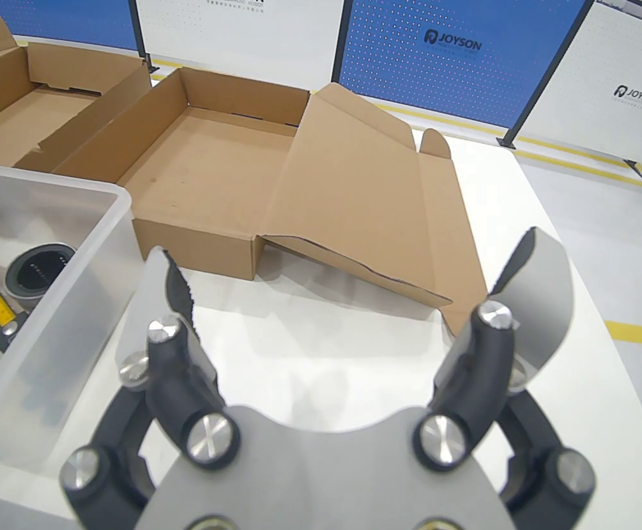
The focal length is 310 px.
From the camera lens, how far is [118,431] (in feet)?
0.252

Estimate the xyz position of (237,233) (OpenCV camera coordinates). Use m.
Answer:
(-0.074, -0.028, 0.273)

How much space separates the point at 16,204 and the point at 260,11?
92.95 inches

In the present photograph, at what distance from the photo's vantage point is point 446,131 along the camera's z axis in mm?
2224

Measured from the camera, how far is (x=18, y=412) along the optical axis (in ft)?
0.606

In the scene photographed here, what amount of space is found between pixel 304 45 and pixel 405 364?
7.963ft

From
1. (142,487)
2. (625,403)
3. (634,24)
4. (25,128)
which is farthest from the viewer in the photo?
(634,24)

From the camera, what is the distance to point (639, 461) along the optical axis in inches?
10.26

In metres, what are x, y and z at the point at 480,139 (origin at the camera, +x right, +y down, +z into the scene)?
(1.247, -0.972, 2.233)

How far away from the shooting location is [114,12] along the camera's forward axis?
6.575 ft

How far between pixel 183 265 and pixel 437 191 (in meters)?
0.359

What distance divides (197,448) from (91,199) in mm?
264

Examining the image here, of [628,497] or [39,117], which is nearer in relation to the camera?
[628,497]

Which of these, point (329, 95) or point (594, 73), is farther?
point (594, 73)

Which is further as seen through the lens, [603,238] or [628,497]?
[603,238]

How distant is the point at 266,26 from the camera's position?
1.975 meters

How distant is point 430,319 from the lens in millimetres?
322

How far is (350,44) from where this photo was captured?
199.0 cm

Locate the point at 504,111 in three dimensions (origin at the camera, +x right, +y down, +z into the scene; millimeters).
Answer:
(1418, -1174, 2167)

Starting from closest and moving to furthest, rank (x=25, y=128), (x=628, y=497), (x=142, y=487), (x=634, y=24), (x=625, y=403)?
(x=142, y=487)
(x=628, y=497)
(x=625, y=403)
(x=25, y=128)
(x=634, y=24)

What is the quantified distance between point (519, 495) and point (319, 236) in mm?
249

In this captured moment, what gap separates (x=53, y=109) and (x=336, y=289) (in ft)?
1.731

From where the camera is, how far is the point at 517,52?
184.2 cm
